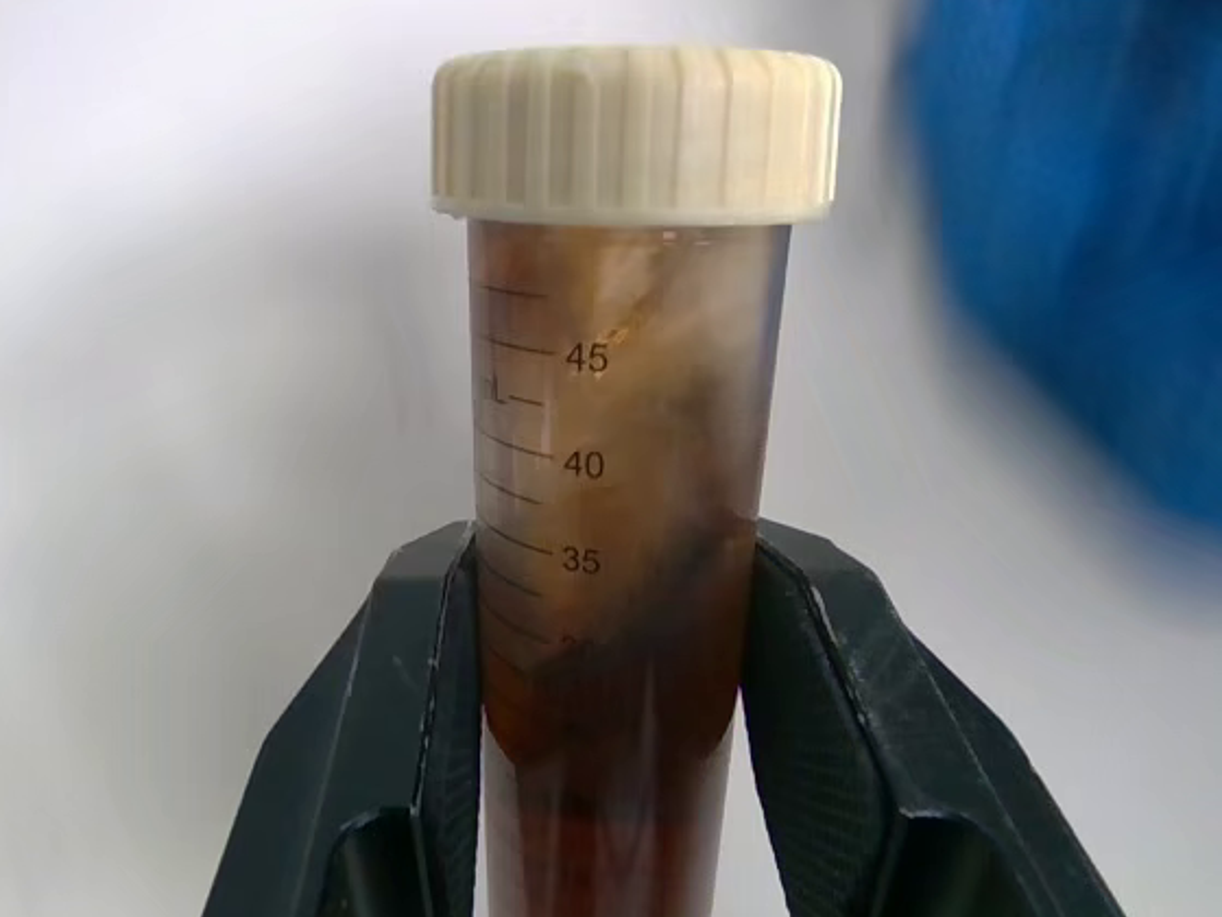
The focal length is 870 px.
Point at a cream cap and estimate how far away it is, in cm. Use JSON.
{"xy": [555, 136], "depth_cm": 6.4}
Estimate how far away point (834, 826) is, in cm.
6.5
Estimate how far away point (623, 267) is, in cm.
6.6
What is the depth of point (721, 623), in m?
0.079
